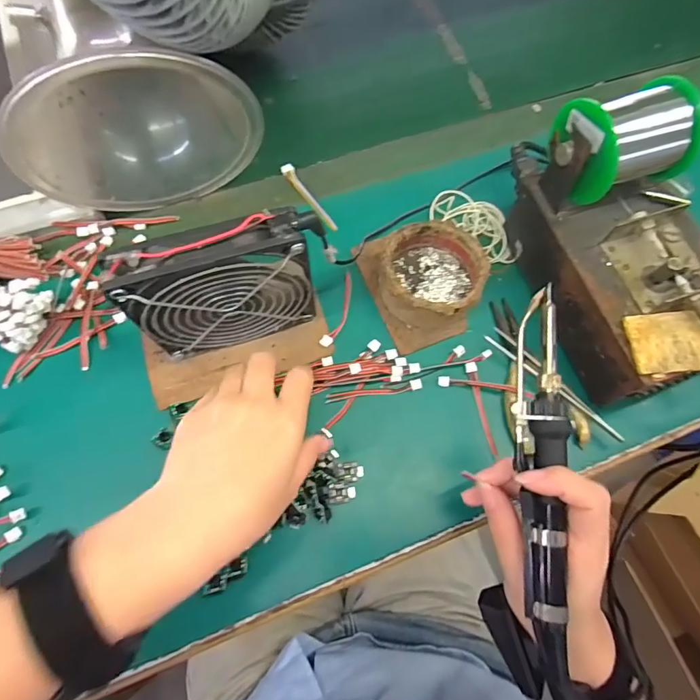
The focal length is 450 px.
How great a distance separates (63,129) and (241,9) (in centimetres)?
16.1

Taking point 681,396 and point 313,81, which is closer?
point 681,396

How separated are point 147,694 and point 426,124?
95.9 cm

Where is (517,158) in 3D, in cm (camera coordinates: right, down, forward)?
(14.7, -16.8, 38.8)

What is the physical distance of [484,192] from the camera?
43.6 centimetres

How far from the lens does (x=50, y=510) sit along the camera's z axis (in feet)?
1.099

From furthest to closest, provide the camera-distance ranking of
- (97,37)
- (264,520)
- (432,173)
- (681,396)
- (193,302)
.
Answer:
(432,173) > (681,396) > (97,37) > (193,302) > (264,520)

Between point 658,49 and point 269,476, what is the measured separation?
0.617 metres

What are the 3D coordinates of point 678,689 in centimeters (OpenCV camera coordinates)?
(43.7, 44.7, 59.9)

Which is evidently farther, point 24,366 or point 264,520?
point 24,366

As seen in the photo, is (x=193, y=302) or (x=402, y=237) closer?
(x=193, y=302)

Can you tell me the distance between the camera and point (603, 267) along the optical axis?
326 mm

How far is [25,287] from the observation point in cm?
33.0

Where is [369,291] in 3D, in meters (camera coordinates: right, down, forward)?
(0.019, -0.052, 0.396)

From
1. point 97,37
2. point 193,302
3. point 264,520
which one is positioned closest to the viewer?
point 264,520

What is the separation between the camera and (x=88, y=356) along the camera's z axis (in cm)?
36.8

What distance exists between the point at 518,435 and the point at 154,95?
1.265 feet

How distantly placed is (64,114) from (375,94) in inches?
11.28

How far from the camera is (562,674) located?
0.238 meters

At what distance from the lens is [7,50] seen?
0.484 m

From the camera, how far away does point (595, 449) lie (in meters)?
0.363

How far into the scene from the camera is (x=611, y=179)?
0.295 meters

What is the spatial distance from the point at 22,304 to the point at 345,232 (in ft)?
0.842
